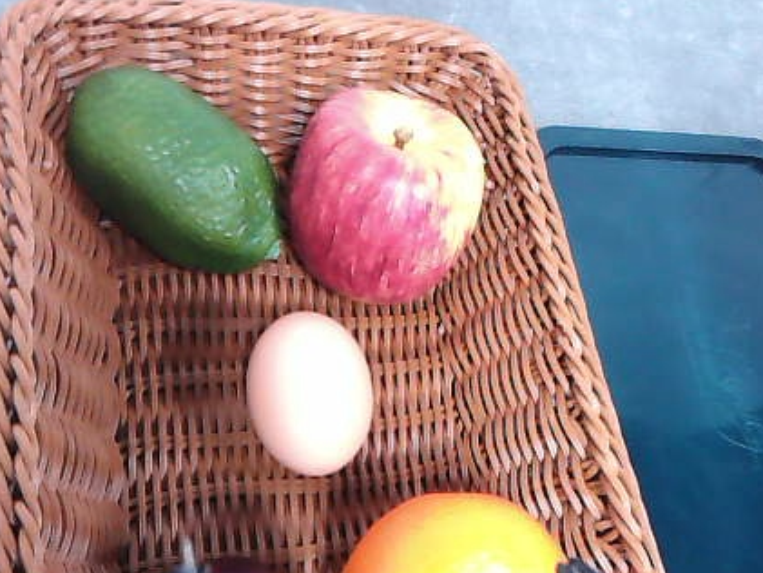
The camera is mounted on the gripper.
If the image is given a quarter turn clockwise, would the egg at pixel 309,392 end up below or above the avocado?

below

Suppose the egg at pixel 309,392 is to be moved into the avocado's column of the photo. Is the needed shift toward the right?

no

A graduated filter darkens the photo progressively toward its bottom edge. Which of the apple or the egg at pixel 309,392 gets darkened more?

the egg

